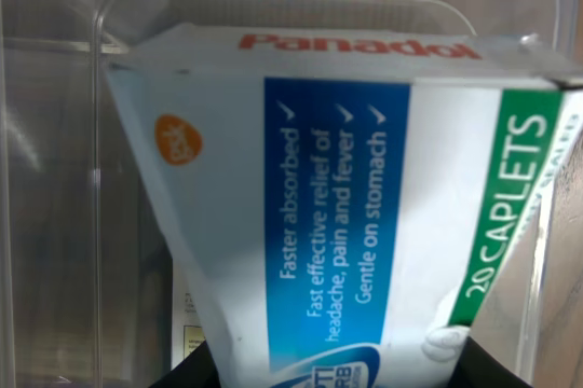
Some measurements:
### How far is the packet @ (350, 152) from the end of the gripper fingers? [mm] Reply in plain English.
Straight-line range from the fingertips to the packet @ (350, 152): 62 mm.

